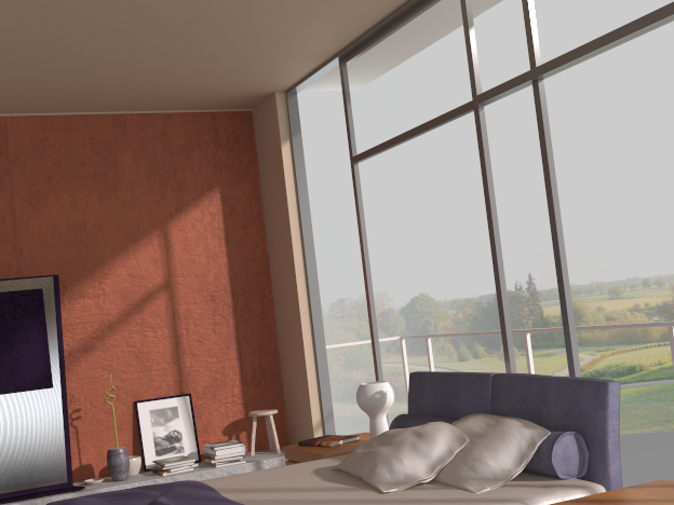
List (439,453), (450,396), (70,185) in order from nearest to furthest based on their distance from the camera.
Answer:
(439,453), (450,396), (70,185)

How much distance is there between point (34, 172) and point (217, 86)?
1588 millimetres

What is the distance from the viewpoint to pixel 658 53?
23.1 metres

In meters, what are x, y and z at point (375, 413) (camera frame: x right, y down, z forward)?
(0.22, 0.93, 5.48)

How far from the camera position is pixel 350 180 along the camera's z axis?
25.1m

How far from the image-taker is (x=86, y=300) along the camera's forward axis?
7514mm

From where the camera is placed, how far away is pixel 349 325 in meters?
25.0

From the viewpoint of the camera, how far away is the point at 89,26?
18.4 feet

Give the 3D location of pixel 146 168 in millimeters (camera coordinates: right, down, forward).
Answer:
(-1557, -683, 7817)

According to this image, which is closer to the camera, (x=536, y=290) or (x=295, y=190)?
(x=295, y=190)

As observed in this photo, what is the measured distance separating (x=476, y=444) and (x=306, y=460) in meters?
1.69

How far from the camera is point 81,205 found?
7.57m

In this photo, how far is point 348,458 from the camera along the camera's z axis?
14.7ft

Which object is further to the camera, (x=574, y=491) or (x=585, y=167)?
(x=585, y=167)

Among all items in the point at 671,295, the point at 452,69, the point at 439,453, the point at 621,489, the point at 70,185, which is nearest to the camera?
the point at 621,489

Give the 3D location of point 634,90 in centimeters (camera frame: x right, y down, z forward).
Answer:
(718, -392, 2324)

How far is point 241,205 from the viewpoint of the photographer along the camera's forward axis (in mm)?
8114

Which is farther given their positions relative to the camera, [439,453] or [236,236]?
[236,236]

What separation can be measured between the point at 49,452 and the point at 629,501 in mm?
4699

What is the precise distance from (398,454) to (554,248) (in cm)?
137

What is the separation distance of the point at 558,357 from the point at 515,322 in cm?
135

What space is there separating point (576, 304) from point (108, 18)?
64.0 ft

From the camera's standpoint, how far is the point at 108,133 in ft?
25.3
